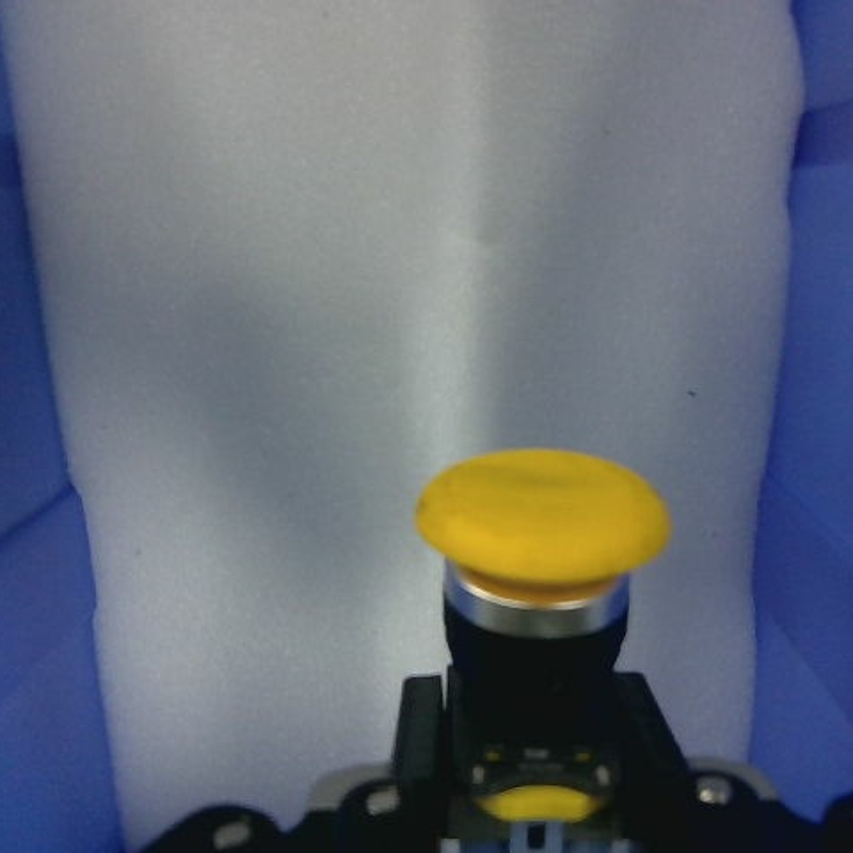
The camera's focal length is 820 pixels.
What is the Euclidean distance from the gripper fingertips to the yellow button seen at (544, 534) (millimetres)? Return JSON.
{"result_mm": 53}
